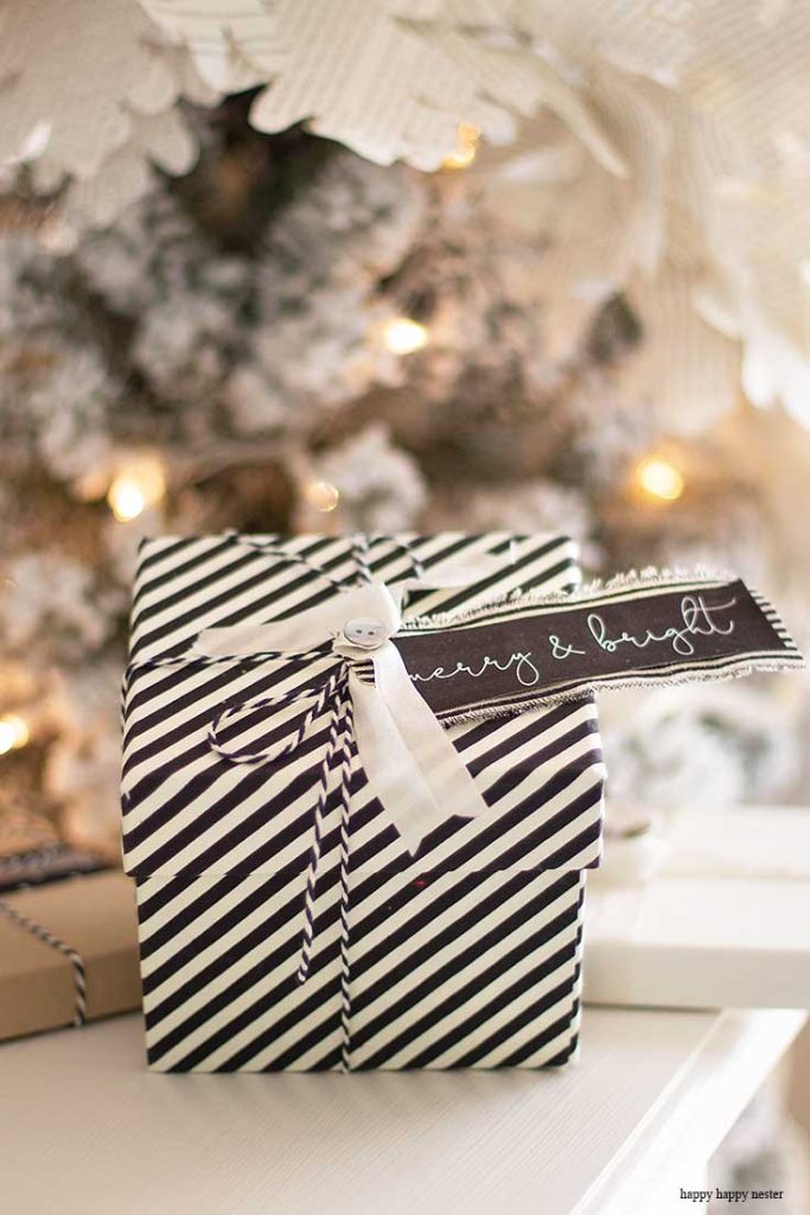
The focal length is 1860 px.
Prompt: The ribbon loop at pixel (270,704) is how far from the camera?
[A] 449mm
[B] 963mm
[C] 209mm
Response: [A] 449mm

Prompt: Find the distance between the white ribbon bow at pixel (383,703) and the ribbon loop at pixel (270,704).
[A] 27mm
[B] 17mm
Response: [A] 27mm

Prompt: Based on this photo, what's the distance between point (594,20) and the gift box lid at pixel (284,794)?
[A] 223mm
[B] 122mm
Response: [A] 223mm

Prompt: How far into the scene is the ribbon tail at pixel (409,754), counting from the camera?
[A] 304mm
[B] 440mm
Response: [B] 440mm

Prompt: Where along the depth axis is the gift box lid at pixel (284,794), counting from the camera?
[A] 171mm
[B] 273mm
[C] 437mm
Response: [C] 437mm

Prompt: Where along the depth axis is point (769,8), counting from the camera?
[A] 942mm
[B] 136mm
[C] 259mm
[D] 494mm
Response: [D] 494mm

